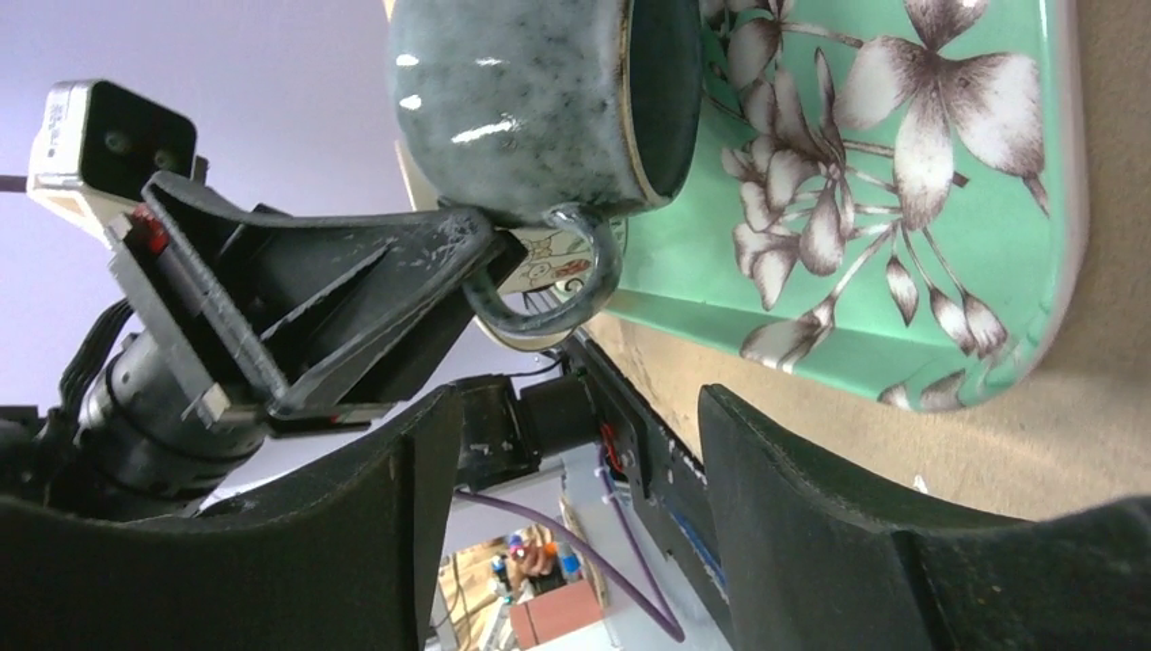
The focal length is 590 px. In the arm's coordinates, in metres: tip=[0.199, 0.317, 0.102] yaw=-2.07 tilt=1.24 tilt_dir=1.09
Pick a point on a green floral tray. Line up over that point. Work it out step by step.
Green floral tray: at (861, 251)
Spot straight below the gripper: (871, 310)
Error right in the picture ≈ -0.012 m
Error up in the picture ≈ 0.013 m
Picture right, in the arm's axes = (cos(yaw), sin(yaw)) = (cos(-2.07), sin(-2.07)) = (-0.479, -0.878)
Picture up, in the arm's axes = (-sin(yaw), cos(yaw)) = (0.878, -0.479)
Move = error right × picture right + error up × picture up = -0.012 × (-0.479, -0.878) + 0.013 × (0.878, -0.479) = (0.017, 0.004) m
New position = tip + move = (0.199, 0.317) + (0.017, 0.004) = (0.216, 0.321) m
Distance to move = √(0.017² + 0.004²) = 0.017 m
Lined up before moving (within 0.02 m)? 0.017 < 0.02, so yes
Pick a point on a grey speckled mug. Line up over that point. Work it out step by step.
Grey speckled mug: at (544, 88)
Spot straight below the gripper: (871, 310)
Error right in the picture ≈ -0.065 m
Error up in the picture ≈ 0.046 m
Picture right, in the arm's axes = (cos(yaw), sin(yaw)) = (cos(-2.07), sin(-2.07)) = (-0.479, -0.878)
Picture up, in the arm's axes = (-sin(yaw), cos(yaw)) = (0.878, -0.479)
Move = error right × picture right + error up × picture up = -0.065 × (-0.479, -0.878) + 0.046 × (0.878, -0.479) = (0.072, 0.035) m
New position = tip + move = (0.199, 0.317) + (0.072, 0.035) = (0.271, 0.352) m
Distance to move = √(0.072² + 0.035²) = 0.080 m
Lined up before moving (within 0.02 m)? 0.080 ≥ 0.02, so no
